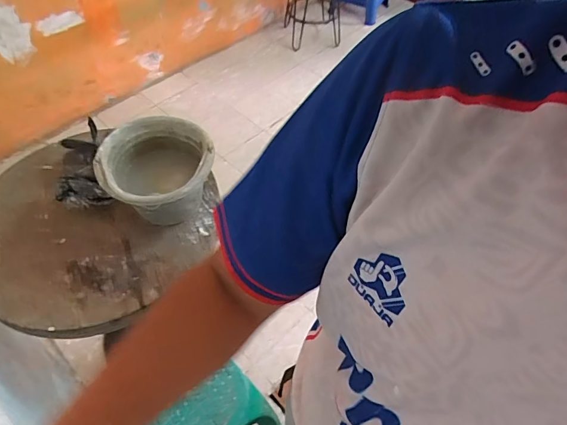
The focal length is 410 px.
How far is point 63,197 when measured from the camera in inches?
39.21

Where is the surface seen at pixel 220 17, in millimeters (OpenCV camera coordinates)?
(-396, -1235, 2581)

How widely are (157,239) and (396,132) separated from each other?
2.598 feet

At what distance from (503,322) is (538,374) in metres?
0.028

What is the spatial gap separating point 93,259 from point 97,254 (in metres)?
0.016

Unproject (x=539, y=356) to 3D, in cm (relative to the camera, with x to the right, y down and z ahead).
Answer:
(12.0, 6.8, 19.2)

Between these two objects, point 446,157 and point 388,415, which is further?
point 388,415

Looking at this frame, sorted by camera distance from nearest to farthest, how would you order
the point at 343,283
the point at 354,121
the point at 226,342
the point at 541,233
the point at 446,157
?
1. the point at 541,233
2. the point at 446,157
3. the point at 354,121
4. the point at 343,283
5. the point at 226,342

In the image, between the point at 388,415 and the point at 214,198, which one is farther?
the point at 214,198

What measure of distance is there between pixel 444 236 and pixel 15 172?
1.167 meters

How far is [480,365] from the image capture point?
21.2cm

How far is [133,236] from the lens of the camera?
0.939 meters

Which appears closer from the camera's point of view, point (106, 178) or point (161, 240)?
point (106, 178)

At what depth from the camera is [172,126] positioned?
96.2 centimetres

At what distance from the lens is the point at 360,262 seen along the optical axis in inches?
10.11

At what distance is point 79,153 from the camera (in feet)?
3.395

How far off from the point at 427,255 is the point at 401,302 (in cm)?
3.5

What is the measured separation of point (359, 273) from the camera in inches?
10.19

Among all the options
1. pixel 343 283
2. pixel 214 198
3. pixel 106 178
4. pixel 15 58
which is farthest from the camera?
pixel 15 58

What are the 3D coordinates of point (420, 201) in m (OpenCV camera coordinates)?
(0.075, -0.006, 0.223)

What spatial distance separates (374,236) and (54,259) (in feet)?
2.902

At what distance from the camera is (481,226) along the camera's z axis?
204 mm

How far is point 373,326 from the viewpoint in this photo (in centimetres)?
26.5
